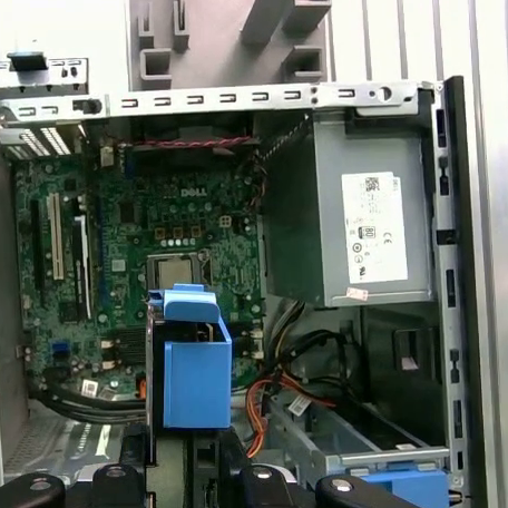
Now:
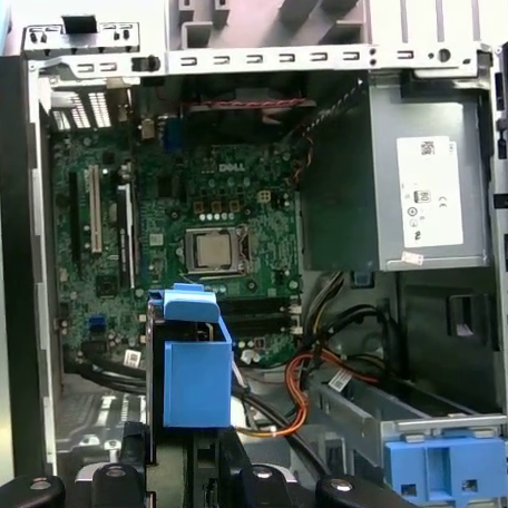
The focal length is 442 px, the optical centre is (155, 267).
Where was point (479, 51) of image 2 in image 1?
[420, 89]
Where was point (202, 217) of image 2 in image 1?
[163, 243]
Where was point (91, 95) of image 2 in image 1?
[44, 129]
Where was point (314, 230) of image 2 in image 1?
[275, 255]
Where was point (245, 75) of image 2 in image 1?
[187, 115]
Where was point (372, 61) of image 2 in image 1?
[314, 100]
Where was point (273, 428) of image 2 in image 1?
hidden
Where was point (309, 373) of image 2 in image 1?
[271, 397]
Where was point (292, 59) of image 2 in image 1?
[233, 99]
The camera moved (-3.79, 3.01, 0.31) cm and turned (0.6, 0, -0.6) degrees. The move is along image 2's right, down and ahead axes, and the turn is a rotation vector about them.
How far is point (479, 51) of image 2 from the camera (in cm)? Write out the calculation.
Match in image 1: (420, 89)
Lens distortion: small
Without the rotation = (420, 89) rotated by (-0.6, 0, 0.6) degrees = (421, 97)
Parallax in x = 421 - 479 = -58 px
Pixels from centre = 421 - 155 = 266 px
Depth = (focal length · move right - pixels from centre · move ahead) / parallax = (442 · (-3.79) - 266 · 0.31) / (-58) = (-1675.18 - 82.46) / (-58) = -1757.64 / (-58) = 30.3 cm
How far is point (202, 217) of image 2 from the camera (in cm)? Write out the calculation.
Match in image 1: (163, 243)
Lens distortion: small
Without the rotation = (163, 243) rotated by (-0.6, 0, 0.6) degrees = (163, 248)
Parallax in x = 163 - 202 = -39 px
Pixels from centre = 163 - 155 = 8 px
Depth = (focal length · move right - pixels from centre · move ahead) / parallax = (442 · (-3.79) - 8 · 0.31) / (-39) = (-1675.18 - 2.48) / (-39) = -1677.66 / (-39) = 43.0 cm
